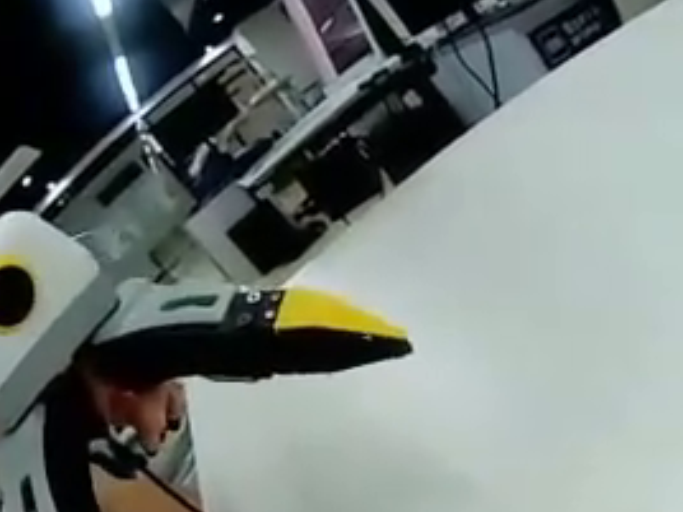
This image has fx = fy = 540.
From the camera's point of view, is the spot at 281,253 or the spot at 533,304 farther away? Answer in JSON. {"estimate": "spot at 281,253"}
How far does the spot at 523,179 lie from the point of view of this shot? Answer in centimeters. Roughly is fine. Answer in JSON. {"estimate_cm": 38}
What distance separates the spot at 324,467 from the camera? Answer in centimeters. Roughly is fine. Answer in JSON. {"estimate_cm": 25}
What depth does the camera see the spot at 230,110 at? Answer in centimeters. Roughly is fine. Answer in JSON. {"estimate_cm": 372}
In three-dimensional space, how far apart are the spot at 523,179 and the spot at 281,401? Answer in centimeters. Roughly is fine. Answer in JSON. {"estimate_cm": 23}
